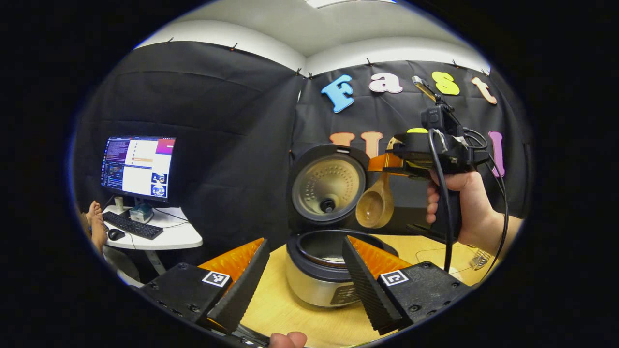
**What depth would a depth sensor at the camera report for the cooker at (319, 275) (cm)? Number only.**
18.0

**From where the camera is, is the spot at (256, 76) the more distant one compared to the spot at (387, 230)? (Y/N)**
Y

**Can you tell if the spot at (199, 208) is more than 100 cm away from the camera? (Y/N)**
N

**Compute the depth of the spot at (316, 127) in camera coordinates. Give it in cm. Number only.**
96.5

**How far off is the spot at (224, 201) from whoever took this picture (cm)? Number only.**
76.2

**Camera-to-spot at (268, 62) range (cm)? Number only.**
84.0

**At what distance from the camera does the spot at (190, 213) appear (cm)? Number only.**
64.2

